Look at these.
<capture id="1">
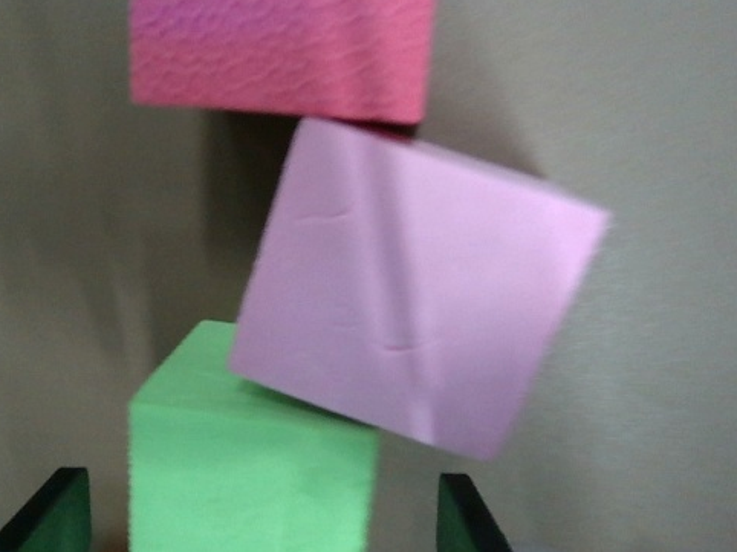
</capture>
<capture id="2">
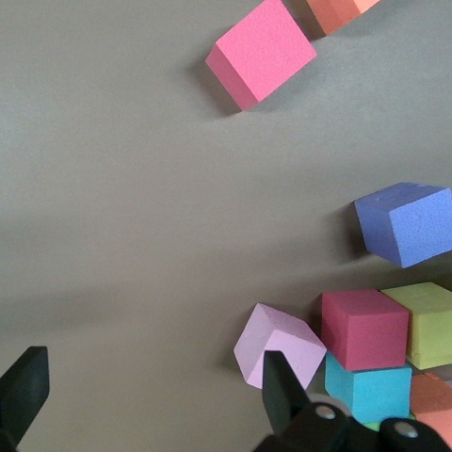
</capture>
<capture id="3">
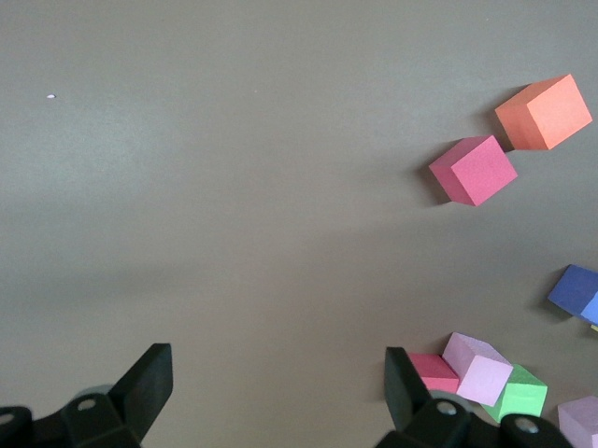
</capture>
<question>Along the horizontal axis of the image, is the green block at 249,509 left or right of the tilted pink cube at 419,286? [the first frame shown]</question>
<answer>Left.</answer>
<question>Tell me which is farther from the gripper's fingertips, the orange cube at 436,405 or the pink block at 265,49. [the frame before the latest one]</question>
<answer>The orange cube.</answer>
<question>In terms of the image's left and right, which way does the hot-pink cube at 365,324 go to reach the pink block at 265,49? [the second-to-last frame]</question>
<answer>Left.</answer>
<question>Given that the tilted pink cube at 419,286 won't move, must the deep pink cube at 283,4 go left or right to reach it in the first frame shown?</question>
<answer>Right.</answer>
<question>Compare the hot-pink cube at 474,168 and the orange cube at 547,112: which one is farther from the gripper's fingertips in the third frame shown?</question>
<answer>The orange cube.</answer>
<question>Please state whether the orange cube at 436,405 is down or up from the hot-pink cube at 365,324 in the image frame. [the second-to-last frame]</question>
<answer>Down.</answer>
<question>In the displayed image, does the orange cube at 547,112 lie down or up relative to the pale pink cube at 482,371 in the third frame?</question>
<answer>Up.</answer>
